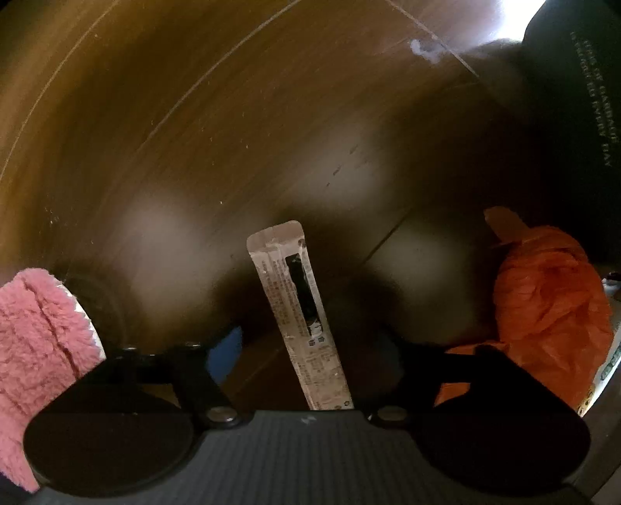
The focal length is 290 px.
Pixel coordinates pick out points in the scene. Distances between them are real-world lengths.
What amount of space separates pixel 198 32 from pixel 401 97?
115 millimetres

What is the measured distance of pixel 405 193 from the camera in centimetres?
13.1

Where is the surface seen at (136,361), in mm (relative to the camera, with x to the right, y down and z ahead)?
(-61, 36, 84)

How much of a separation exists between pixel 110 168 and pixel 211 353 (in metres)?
0.111

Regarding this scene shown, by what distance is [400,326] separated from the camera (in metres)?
0.144

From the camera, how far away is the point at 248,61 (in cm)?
11.7

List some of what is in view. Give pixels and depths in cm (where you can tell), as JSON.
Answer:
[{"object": "sachet", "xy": [302, 310]}, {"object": "dark wooden floor", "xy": [194, 136], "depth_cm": 12.1}]

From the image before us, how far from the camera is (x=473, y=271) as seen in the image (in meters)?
0.140

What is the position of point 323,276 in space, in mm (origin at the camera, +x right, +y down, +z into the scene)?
(6, 8, 138)

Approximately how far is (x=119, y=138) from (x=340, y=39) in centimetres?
12.6

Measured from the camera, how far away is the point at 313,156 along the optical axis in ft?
0.413

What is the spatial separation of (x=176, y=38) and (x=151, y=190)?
0.089 m

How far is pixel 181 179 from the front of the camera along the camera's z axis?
0.124 meters

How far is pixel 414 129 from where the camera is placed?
125 mm

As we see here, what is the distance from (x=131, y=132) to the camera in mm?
119
